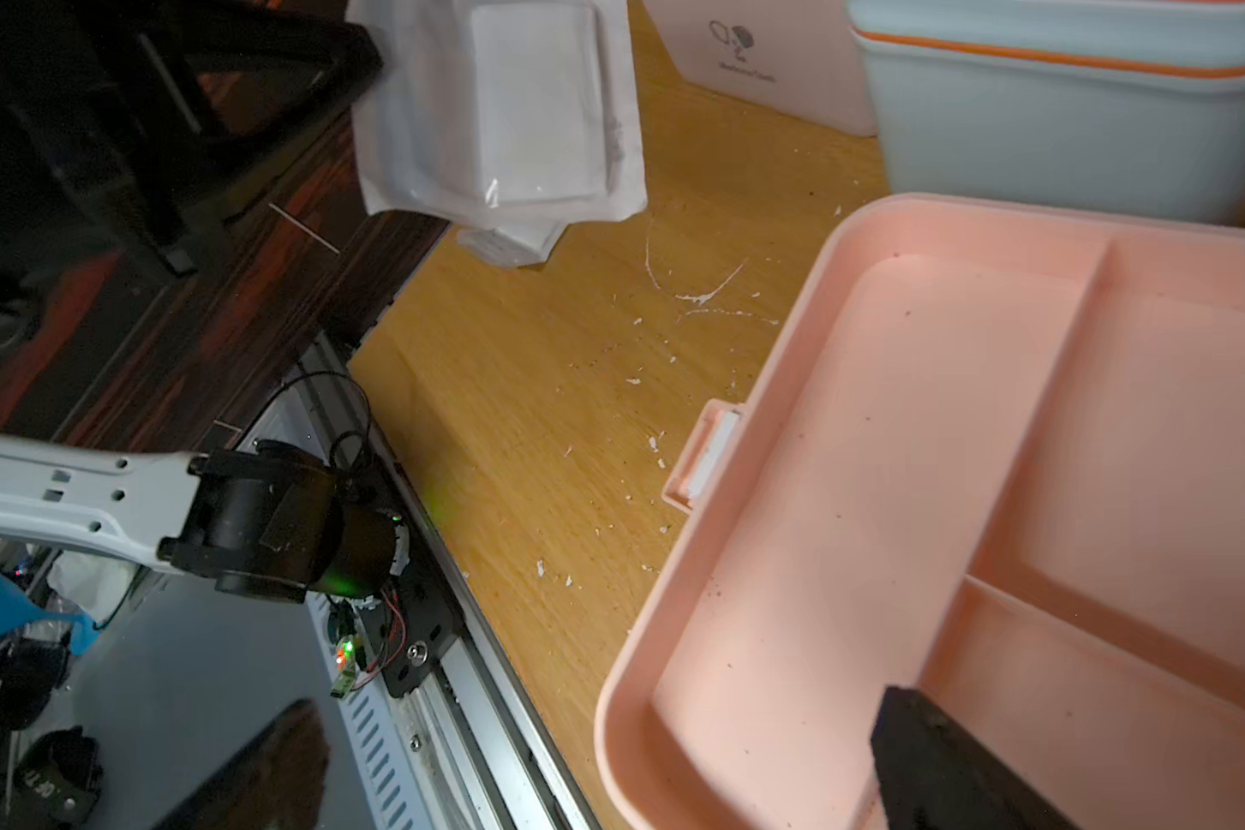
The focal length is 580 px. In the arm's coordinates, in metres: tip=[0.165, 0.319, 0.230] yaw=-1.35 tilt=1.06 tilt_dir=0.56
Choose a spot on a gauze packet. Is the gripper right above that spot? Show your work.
Gauze packet: pixel (517, 94)
Going straight down, the gripper lands at: (789, 735)
Offset right in the picture ~ -0.043 m
Offset up in the picture ~ 0.197 m
Picture right, in the arm's axes = (cos(yaw), sin(yaw)) = (cos(-1.35), sin(-1.35)) = (0.219, -0.976)
Picture up, in the arm's axes = (-sin(yaw), cos(yaw)) = (0.976, 0.219)
Move = offset right * picture right + offset up * picture up = -0.043 * (0.219, -0.976) + 0.197 * (0.976, 0.219) = (0.183, 0.085) m
Goal = tip + move = (0.165, 0.319) + (0.183, 0.085) = (0.348, 0.404) m
Length of the move = sqrt(0.183**2 + 0.085**2) = 0.202 m
Lined up (within 0.02 m)? 0.202 >= 0.02, so no
